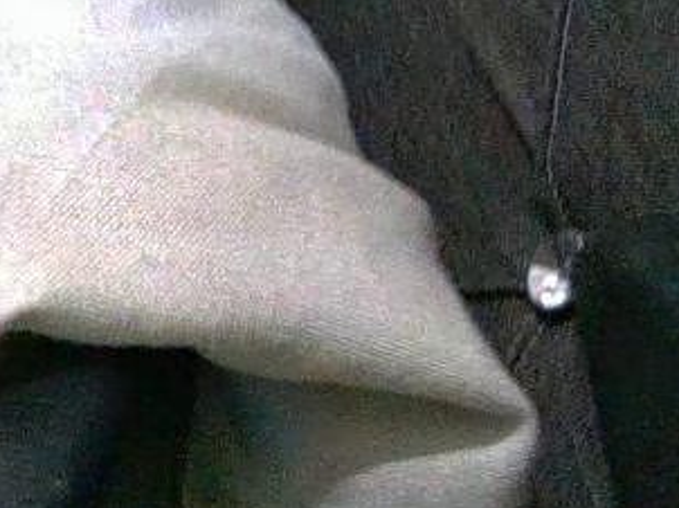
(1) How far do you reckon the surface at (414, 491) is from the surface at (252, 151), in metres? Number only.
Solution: 0.036
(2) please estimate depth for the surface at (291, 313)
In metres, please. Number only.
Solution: 0.074
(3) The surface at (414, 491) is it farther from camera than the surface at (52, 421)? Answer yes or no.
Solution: Yes
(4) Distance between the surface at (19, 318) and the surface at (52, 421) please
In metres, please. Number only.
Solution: 0.008
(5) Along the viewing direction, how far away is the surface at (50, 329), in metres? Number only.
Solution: 0.066
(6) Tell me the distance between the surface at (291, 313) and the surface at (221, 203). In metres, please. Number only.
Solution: 0.012
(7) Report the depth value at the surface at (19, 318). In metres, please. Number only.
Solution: 0.065
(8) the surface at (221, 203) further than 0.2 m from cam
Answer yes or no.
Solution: No
